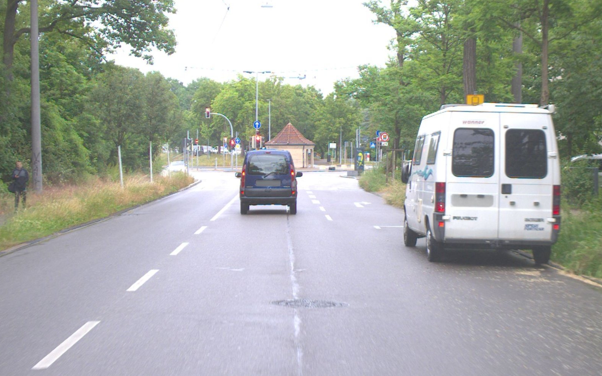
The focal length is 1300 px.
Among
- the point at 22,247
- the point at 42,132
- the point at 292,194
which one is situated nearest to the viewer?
the point at 22,247

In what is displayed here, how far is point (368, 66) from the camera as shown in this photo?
66.8m

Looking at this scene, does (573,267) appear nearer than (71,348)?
No

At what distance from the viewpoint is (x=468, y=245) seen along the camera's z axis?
66.2 ft

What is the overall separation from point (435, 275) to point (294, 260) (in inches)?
110

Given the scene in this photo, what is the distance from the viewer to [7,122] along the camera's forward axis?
2147 inches

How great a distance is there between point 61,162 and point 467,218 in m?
47.2

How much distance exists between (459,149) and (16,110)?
3872 cm

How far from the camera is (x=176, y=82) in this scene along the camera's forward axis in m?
56.7

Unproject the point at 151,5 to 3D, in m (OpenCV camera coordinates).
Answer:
(-6.66, -8.09, 58.06)

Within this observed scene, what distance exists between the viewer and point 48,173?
176ft

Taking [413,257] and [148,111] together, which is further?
[148,111]

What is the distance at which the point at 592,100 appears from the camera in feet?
138

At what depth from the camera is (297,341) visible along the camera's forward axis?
36.5 ft

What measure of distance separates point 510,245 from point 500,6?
7.87 m

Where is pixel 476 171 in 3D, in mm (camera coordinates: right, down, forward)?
(2668, -247, 19846)

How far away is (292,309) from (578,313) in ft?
10.2

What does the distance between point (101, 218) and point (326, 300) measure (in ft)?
69.2

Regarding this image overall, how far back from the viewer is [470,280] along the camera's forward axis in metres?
17.6

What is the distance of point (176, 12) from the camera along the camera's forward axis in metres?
58.0

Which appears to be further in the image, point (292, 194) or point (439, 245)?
point (292, 194)

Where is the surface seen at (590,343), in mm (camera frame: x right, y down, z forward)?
(2538, 1359, 11452)

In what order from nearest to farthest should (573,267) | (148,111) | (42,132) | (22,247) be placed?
(573,267) < (22,247) < (148,111) < (42,132)
